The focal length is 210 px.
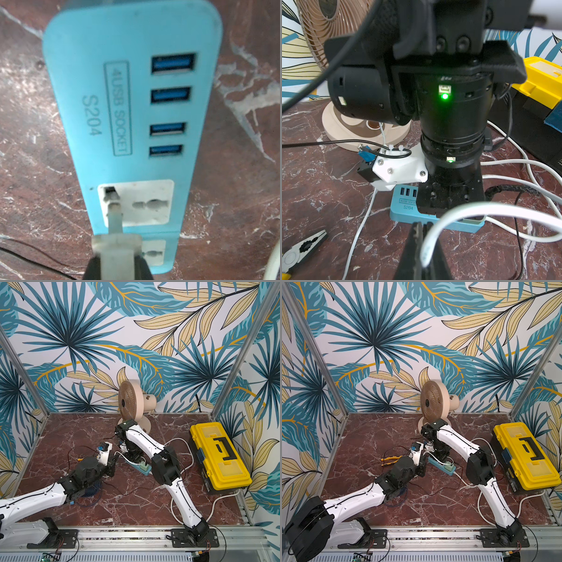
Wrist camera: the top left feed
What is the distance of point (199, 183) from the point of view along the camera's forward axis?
0.475 feet

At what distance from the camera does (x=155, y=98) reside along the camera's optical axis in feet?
0.23

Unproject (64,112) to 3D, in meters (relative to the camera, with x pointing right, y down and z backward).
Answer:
(-0.025, -0.008, -0.067)

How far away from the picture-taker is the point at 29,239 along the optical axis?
0.551 feet

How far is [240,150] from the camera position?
13.0 cm

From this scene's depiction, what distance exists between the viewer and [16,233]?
161 millimetres

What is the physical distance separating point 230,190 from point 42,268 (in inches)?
7.61

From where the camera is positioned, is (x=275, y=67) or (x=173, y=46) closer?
(x=173, y=46)

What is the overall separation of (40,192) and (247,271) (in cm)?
24.1

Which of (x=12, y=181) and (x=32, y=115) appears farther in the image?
(x=12, y=181)

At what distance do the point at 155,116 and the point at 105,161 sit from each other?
0.086ft

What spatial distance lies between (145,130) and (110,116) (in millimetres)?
14

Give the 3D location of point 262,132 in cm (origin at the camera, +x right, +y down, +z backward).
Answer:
(6.6, -0.4, -12.4)

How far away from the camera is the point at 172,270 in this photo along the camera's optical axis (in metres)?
0.23

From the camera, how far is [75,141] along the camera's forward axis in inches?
2.95

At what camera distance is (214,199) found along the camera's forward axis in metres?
0.16

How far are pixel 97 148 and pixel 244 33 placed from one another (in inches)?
2.86

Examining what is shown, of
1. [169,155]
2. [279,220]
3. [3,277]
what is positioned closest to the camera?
[169,155]

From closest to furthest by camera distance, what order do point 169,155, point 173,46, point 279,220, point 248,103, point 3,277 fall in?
point 173,46 → point 169,155 → point 248,103 → point 279,220 → point 3,277

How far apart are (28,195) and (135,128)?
0.10 m

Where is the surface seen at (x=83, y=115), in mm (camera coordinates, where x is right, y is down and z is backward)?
(-19, -8, -69)

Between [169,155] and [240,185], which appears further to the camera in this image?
[240,185]

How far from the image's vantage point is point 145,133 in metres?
0.08
